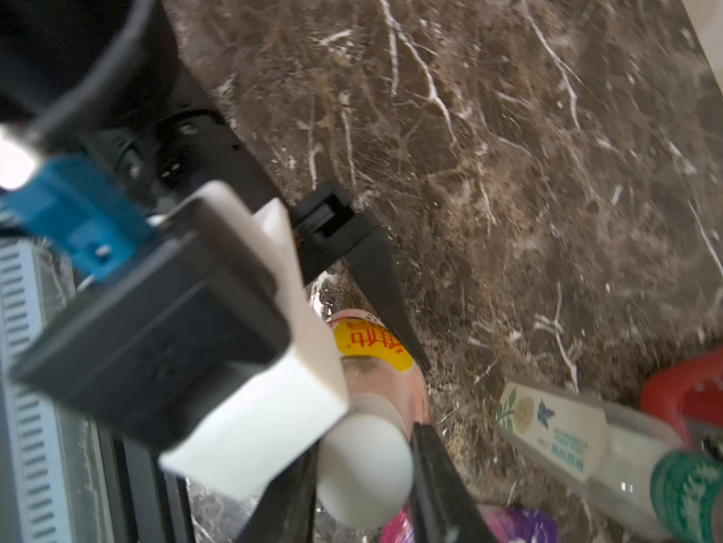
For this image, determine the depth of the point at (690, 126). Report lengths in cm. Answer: Depth: 36.9 cm.
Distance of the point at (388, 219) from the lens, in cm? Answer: The depth is 32.5 cm.
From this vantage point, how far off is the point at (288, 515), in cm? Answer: 6.2 cm.
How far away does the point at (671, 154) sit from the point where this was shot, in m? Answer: Looks like 0.361 m.
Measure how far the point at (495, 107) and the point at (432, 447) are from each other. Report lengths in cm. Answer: About 37.7 cm apart.
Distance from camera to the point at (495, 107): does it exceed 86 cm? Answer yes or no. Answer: no
